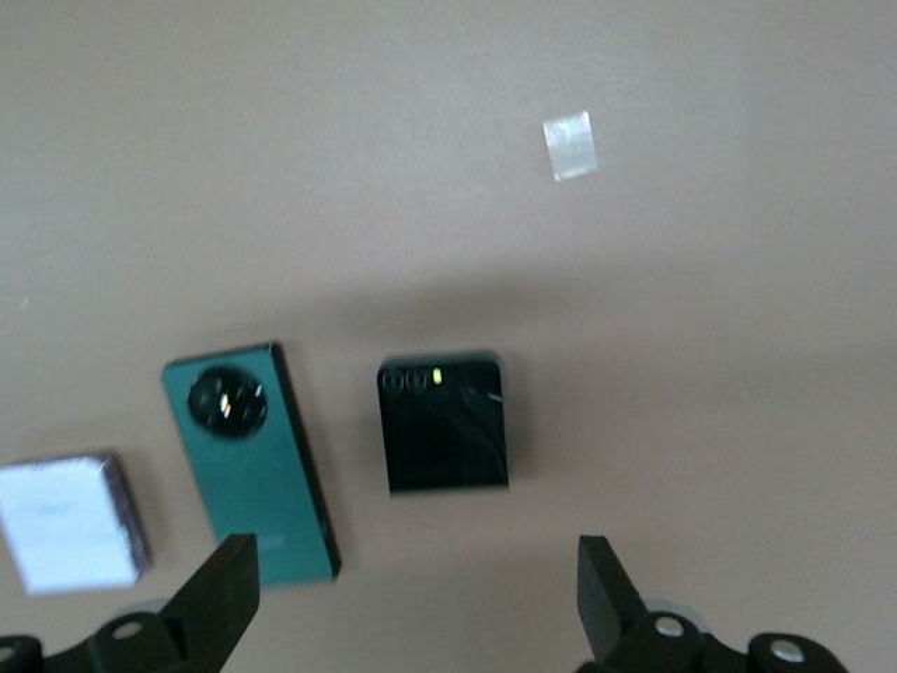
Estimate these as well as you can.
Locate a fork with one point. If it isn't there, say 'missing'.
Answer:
missing
